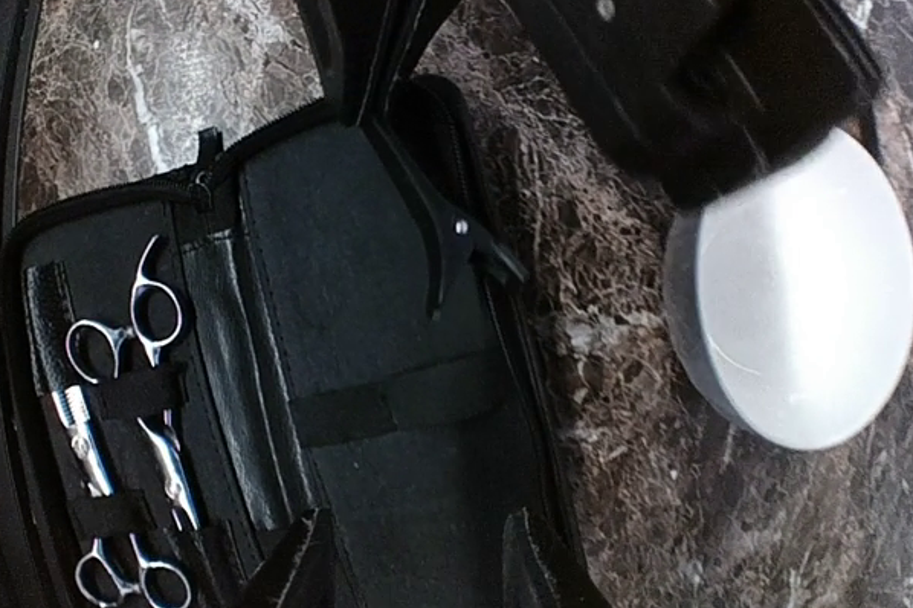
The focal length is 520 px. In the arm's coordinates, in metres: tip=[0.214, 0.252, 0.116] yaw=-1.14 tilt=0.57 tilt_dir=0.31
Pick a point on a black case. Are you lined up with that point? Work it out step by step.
Black case: at (356, 382)
Where the gripper would land: (402, 448)
Gap right in the picture ≈ -0.015 m
Gap up in the picture ≈ 0.022 m
Picture right, in the arm's axes = (cos(yaw), sin(yaw)) = (cos(-1.14), sin(-1.14)) = (0.418, -0.909)
Picture up, in the arm's axes = (-sin(yaw), cos(yaw)) = (0.909, 0.418)
Move = gap right · picture right + gap up · picture up = -0.015 · (0.418, -0.909) + 0.022 · (0.909, 0.418) = (0.014, 0.023) m
New position = tip + move = (0.214, 0.252) + (0.014, 0.023) = (0.228, 0.275) m
Length of the move = √(0.014² + 0.023²) = 0.027 m
Lined up (within 0.02 m)? 0.027 ≥ 0.02, so no
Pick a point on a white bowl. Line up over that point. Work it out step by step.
White bowl: at (790, 278)
Where the gripper would land: (402, 448)
Gap right in the picture ≈ 0.124 m
Gap up in the picture ≈ 0.053 m
Picture right, in the arm's axes = (cos(yaw), sin(yaw)) = (cos(-1.14), sin(-1.14)) = (0.418, -0.909)
Picture up, in the arm's axes = (-sin(yaw), cos(yaw)) = (0.909, 0.418)
Move = gap right · picture right + gap up · picture up = 0.124 · (0.418, -0.909) + 0.053 · (0.909, 0.418) = (0.100, -0.091) m
New position = tip + move = (0.214, 0.252) + (0.100, -0.091) = (0.314, 0.161) m
Length of the move = √(0.100² + (-0.091)²) = 0.135 m
Already lined up (within 0.02 m)? 0.135 ≥ 0.02, so no
